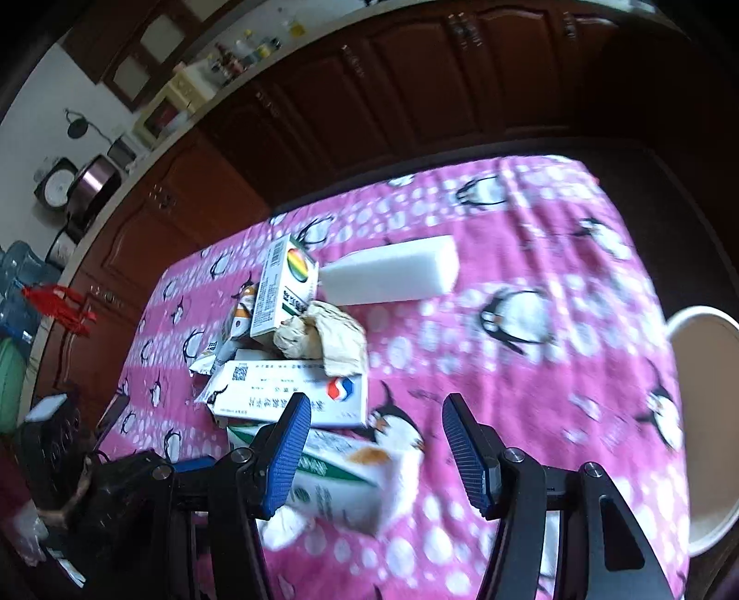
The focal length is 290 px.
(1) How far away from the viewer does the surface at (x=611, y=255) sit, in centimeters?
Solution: I'd say 15.3 centimeters.
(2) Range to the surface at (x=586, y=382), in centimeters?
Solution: It's roughly 13.3 centimeters from the lens.
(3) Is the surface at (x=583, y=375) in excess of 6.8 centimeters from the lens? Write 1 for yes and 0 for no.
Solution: 1
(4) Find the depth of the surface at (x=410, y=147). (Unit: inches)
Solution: 41.0 inches, roughly.
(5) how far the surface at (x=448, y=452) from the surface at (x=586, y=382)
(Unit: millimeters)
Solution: The distance is about 95 millimeters.
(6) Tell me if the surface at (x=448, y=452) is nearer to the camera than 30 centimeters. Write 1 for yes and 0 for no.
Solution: 1
